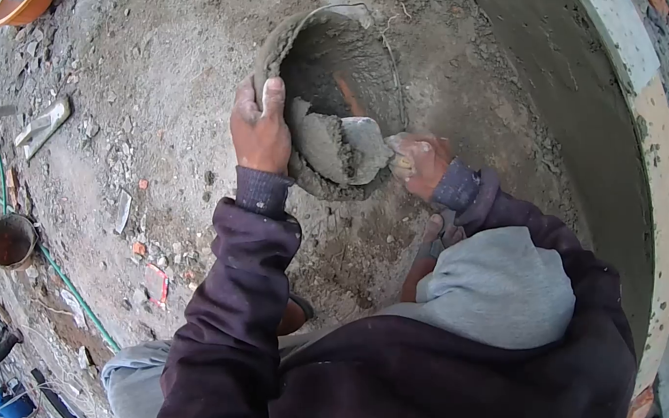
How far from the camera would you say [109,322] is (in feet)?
2.52

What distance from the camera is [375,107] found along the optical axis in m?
0.47

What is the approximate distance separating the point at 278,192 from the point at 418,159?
0.17 metres

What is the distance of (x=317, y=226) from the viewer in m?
0.58

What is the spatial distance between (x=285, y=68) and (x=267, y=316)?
0.36 m

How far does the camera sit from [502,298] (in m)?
0.21

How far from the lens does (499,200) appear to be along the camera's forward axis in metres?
0.33

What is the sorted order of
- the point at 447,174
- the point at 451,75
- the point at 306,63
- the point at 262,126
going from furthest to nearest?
the point at 451,75 > the point at 306,63 > the point at 447,174 > the point at 262,126

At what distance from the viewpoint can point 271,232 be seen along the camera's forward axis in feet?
0.91

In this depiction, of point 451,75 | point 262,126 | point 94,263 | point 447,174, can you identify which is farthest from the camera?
point 94,263

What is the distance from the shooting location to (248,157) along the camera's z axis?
27.3 centimetres

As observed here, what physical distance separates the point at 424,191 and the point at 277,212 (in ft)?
0.60

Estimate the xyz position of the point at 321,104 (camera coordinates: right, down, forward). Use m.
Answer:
(-0.017, -0.173, 0.482)

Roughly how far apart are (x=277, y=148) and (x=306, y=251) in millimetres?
353

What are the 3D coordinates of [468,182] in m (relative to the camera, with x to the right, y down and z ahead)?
(0.163, -0.031, 0.337)

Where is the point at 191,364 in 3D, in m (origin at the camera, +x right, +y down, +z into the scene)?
(-0.126, 0.147, 0.229)

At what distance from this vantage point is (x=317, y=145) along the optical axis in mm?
316

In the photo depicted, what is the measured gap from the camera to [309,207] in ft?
1.87

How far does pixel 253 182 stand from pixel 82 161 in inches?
27.81

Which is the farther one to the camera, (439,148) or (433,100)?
(433,100)

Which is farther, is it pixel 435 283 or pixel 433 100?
pixel 433 100

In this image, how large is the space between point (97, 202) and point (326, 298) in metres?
0.66

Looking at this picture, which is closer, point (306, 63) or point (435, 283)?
point (435, 283)
